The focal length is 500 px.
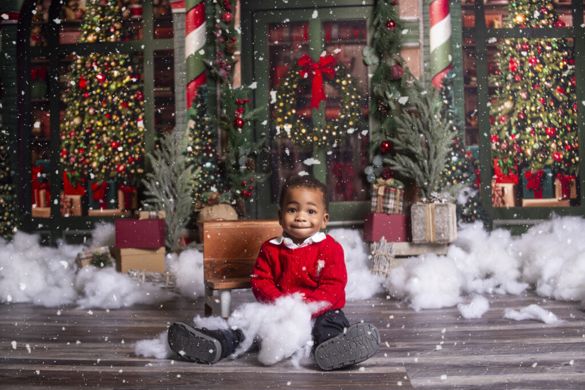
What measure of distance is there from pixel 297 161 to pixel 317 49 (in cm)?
128

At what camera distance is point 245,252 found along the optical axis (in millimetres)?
3146

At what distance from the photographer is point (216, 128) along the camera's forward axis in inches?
217

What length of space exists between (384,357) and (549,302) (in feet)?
6.25

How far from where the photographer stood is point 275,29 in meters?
5.67

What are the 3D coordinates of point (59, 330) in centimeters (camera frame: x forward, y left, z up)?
(318, 147, -86)

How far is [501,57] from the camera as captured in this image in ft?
18.5

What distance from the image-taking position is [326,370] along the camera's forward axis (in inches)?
91.8

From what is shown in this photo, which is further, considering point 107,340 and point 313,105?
point 313,105

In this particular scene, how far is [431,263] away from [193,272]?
76.7 inches

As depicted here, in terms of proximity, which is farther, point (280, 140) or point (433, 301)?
point (280, 140)

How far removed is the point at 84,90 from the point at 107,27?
78 cm

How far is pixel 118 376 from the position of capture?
2293 millimetres

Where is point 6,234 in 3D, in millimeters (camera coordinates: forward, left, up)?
(5555, 3149, -434)

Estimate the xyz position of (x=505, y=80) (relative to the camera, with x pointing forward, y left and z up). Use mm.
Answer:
(5629, -2382, 1275)

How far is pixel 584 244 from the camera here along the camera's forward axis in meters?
4.48

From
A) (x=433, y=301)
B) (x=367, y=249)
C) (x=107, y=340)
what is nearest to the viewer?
(x=107, y=340)

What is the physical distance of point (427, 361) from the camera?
8.01 feet

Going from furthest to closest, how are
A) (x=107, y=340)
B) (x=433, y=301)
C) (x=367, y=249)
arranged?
(x=367, y=249) > (x=433, y=301) > (x=107, y=340)

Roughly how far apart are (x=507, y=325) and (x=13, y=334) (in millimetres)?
3047

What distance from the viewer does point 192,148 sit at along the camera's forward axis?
547cm

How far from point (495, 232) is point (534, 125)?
1441 mm
